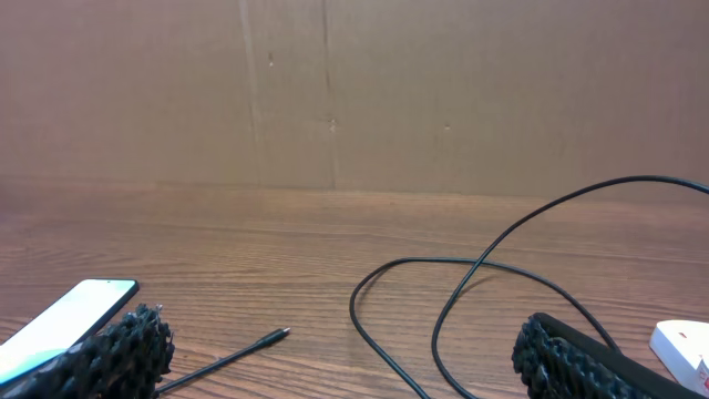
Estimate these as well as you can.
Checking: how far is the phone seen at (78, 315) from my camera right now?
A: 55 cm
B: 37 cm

B

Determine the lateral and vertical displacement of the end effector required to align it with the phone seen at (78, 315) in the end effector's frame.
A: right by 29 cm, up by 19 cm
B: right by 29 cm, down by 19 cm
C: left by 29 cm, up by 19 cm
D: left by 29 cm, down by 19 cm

D

